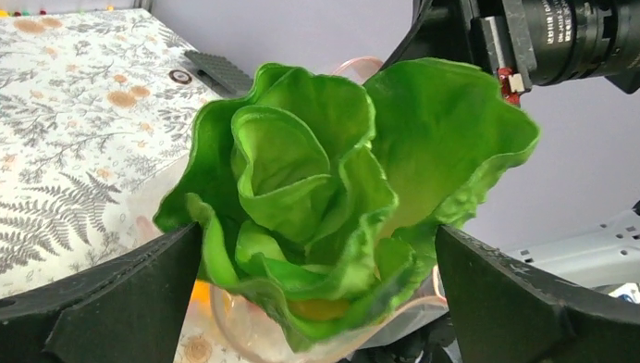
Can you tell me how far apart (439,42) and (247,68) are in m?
0.664

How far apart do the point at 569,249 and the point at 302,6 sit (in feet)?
1.902

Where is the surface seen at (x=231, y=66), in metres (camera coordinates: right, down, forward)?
(-0.181, -0.236, 0.817)

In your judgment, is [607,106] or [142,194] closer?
[142,194]

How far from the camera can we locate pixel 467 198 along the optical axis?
0.136 m

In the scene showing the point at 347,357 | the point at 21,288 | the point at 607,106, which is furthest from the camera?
the point at 607,106

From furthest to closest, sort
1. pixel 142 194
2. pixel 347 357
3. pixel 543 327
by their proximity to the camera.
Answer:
pixel 142 194
pixel 347 357
pixel 543 327

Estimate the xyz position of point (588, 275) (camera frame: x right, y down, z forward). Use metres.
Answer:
(0.266, 0.093, 0.387)

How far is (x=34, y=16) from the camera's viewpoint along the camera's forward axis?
0.661 metres

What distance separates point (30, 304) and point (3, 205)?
0.439 metres

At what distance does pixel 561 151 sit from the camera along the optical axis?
624 millimetres

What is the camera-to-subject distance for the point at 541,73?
0.224 meters

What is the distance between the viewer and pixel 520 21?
0.657 feet

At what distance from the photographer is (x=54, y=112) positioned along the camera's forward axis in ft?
1.747

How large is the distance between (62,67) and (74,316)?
0.662 metres

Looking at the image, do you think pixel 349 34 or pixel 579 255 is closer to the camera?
pixel 579 255

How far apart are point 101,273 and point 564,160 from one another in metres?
0.697

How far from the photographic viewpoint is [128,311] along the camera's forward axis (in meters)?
0.093

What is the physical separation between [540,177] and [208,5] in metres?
0.705

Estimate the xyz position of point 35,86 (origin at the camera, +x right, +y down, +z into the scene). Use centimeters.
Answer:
(-39.6, -13.2, 55.2)

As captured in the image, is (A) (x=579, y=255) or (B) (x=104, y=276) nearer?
(B) (x=104, y=276)

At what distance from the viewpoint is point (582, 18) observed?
0.693 ft

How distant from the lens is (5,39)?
59.0cm
